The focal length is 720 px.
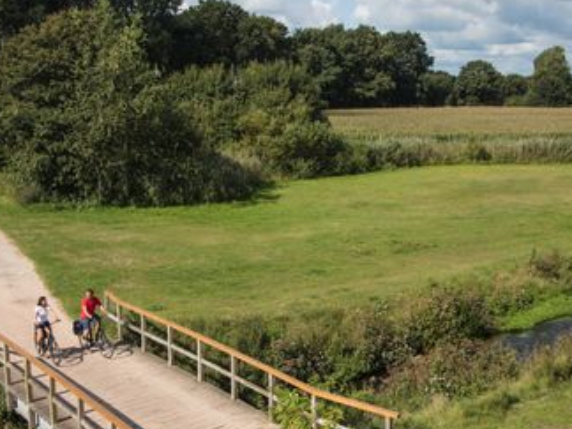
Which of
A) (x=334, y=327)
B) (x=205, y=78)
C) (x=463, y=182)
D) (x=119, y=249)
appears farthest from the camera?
(x=205, y=78)

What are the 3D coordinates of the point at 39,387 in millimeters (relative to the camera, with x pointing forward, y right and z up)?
(16843, -5595, -3954)

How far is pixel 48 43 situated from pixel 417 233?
24894 mm

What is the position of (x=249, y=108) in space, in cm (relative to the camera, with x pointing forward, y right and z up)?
(5680, -277, 825)

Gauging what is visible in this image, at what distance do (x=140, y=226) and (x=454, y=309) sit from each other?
19.3m

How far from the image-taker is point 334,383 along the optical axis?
62.5ft

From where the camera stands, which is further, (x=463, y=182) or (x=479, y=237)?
(x=463, y=182)

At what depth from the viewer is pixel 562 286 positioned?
26900 mm

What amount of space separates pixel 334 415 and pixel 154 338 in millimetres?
6595

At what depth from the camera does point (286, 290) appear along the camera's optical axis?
2563 centimetres

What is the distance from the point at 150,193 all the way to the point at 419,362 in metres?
25.3

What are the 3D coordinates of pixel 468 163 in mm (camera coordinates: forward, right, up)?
(62391, 16048, 4492)

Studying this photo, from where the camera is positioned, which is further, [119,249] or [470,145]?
[470,145]

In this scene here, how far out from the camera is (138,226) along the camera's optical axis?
36.9m

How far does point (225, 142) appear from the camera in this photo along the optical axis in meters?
54.3

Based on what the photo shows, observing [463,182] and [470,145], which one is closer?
[463,182]

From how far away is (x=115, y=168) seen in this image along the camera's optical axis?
137 feet

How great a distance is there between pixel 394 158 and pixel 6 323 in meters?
43.6

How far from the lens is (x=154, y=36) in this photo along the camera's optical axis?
81.3 meters

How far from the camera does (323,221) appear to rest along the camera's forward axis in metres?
38.3

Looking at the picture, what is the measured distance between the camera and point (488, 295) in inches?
989

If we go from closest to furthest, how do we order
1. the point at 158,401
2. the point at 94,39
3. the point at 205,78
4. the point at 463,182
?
the point at 158,401
the point at 94,39
the point at 463,182
the point at 205,78

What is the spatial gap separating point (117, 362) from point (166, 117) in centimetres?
2709
